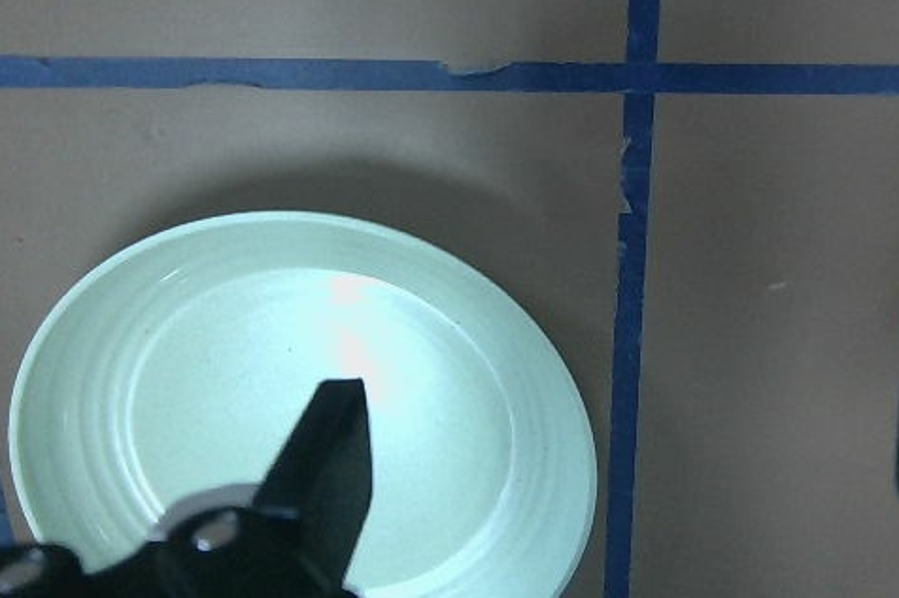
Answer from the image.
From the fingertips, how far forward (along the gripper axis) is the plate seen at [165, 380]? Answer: Close to 13.3 centimeters.
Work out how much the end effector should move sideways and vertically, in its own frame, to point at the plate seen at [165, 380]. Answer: Go 15.4 centimeters left and 5.7 centimeters down.
